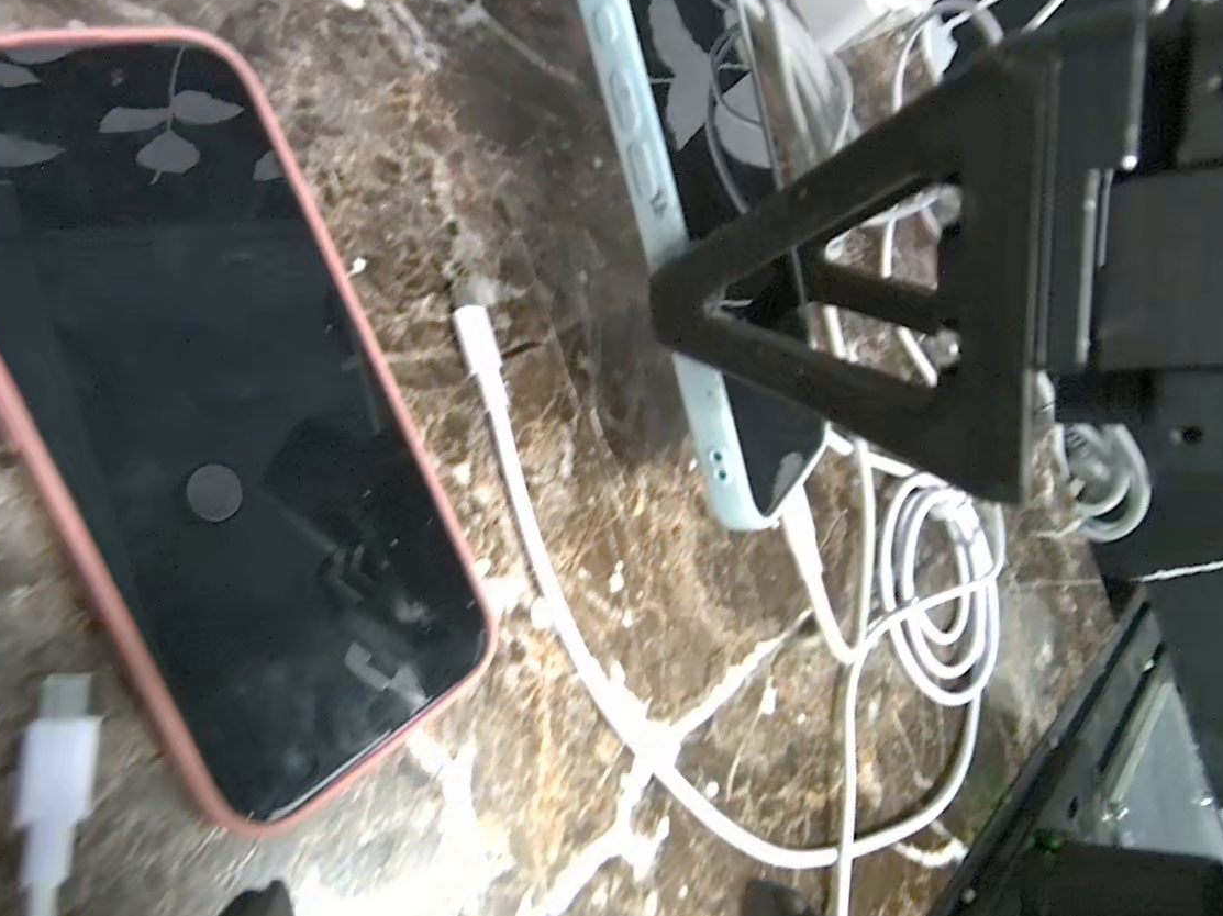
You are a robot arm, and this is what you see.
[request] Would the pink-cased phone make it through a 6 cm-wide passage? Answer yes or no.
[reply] No
